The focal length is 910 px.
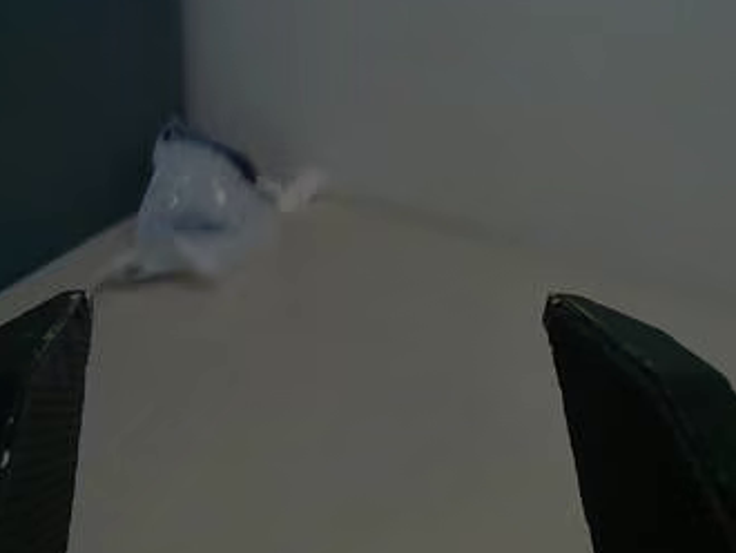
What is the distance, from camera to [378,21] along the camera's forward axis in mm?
889

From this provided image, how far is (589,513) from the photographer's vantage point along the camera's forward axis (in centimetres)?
10.4

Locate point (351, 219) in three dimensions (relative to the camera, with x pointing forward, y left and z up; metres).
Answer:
(0.966, 0.020, 0.061)

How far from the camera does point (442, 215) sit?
0.958 meters

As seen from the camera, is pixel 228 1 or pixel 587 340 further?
pixel 228 1

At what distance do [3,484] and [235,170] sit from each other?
936mm

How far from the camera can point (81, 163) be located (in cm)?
90.7

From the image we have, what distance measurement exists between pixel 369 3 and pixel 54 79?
31.9 cm

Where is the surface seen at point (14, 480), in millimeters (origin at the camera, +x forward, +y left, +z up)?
(77, 31, -18)

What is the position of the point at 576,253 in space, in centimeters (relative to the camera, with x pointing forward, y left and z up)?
(91.0, -19.8, 2.5)

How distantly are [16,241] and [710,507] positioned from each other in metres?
0.875

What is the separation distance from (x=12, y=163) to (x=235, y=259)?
0.237 meters

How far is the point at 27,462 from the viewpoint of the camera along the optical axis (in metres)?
0.081

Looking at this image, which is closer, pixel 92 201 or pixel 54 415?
pixel 54 415

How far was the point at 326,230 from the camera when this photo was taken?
0.945m

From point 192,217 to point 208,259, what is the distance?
9.1cm

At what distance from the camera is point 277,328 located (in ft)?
2.658

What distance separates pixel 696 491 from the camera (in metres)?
0.082

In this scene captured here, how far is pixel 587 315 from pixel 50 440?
6.0cm

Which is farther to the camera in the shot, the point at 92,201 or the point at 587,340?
the point at 92,201

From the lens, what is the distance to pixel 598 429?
0.101 metres
